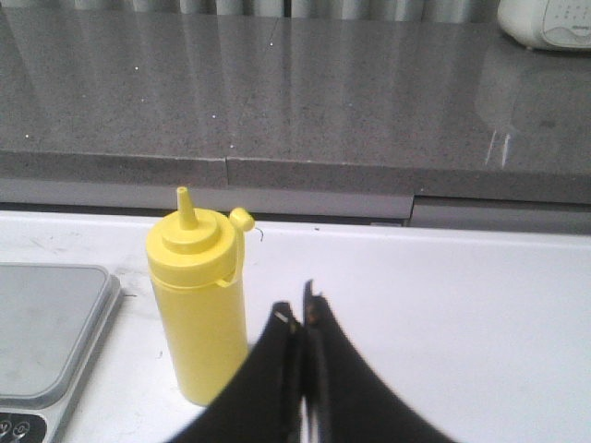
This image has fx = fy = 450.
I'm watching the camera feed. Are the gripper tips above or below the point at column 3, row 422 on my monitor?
Above
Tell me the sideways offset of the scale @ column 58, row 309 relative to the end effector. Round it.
Left: 21 centimeters
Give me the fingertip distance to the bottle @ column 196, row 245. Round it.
About 18 centimeters
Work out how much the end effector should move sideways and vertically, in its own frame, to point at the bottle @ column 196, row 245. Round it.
Left: 6 centimeters and down: 5 centimeters
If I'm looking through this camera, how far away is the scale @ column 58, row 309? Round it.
About 41 centimeters
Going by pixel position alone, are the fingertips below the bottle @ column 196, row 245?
Yes
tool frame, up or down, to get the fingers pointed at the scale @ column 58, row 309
Down
